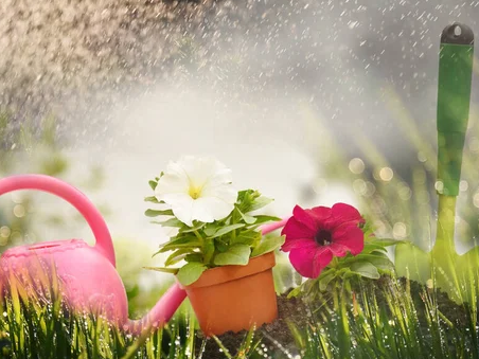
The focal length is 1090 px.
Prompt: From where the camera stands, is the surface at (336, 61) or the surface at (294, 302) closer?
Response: surface at (294, 302)

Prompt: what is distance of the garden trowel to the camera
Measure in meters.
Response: 0.977

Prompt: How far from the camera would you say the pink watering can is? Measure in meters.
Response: 0.941

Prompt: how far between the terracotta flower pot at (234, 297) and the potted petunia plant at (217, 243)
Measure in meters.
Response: 0.049

